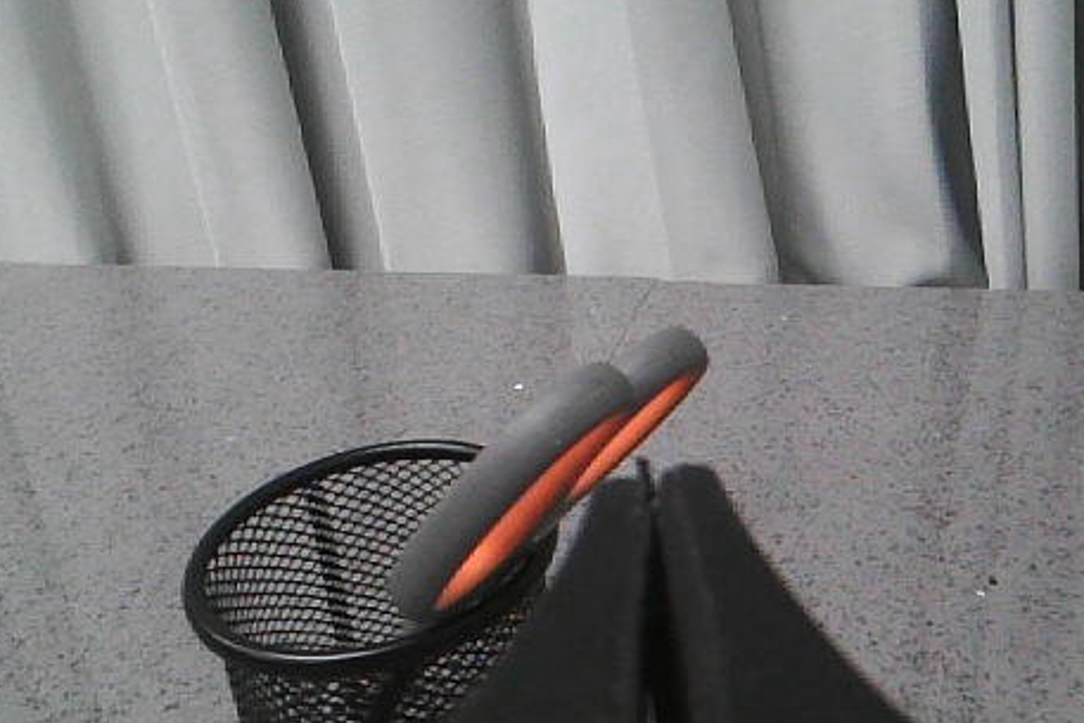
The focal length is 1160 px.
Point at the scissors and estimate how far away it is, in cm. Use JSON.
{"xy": [579, 430], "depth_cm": 20.0}
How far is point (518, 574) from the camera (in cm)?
26.7
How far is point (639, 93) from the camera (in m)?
0.62
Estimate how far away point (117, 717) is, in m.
0.37
